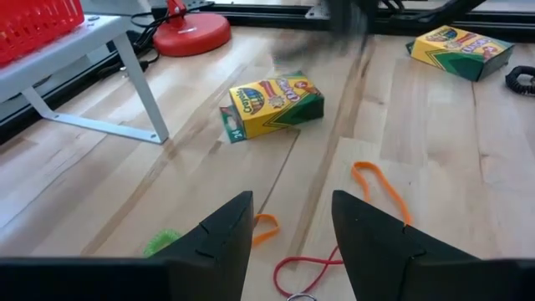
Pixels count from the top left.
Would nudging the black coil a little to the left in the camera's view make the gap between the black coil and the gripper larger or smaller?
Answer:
smaller
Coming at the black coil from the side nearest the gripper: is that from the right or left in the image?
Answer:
left
